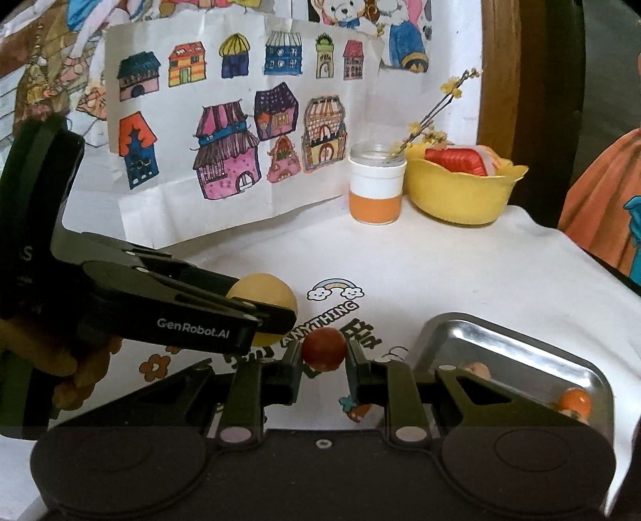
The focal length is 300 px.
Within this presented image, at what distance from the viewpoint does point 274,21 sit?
0.819 ft

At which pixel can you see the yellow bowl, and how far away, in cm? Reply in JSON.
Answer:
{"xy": [461, 200], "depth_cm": 38.3}

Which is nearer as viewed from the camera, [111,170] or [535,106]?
[111,170]

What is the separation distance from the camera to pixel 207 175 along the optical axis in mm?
312

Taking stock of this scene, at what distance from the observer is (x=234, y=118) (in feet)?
0.949

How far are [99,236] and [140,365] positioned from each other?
0.421 ft

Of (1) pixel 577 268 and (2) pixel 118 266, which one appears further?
(1) pixel 577 268

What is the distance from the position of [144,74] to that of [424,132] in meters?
0.366

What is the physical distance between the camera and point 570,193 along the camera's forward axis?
0.524 meters

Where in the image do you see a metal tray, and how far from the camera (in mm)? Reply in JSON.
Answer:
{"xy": [517, 341], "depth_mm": 228}

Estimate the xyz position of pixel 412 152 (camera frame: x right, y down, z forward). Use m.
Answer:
(0.136, -0.191, 0.419)

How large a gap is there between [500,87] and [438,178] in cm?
27.1

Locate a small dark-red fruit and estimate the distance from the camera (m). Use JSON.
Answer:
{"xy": [323, 348], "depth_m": 0.134}

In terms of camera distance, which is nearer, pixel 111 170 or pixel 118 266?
pixel 118 266

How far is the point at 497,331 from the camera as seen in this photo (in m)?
0.240

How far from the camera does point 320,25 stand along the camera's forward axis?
285mm

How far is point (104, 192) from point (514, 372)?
0.442m

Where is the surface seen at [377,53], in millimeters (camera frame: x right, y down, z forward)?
(81, -334, 352)

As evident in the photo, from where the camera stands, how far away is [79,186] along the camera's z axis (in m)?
0.229

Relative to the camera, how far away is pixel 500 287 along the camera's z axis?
0.312 meters

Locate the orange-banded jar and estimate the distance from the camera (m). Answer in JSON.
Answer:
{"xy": [375, 192], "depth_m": 0.399}
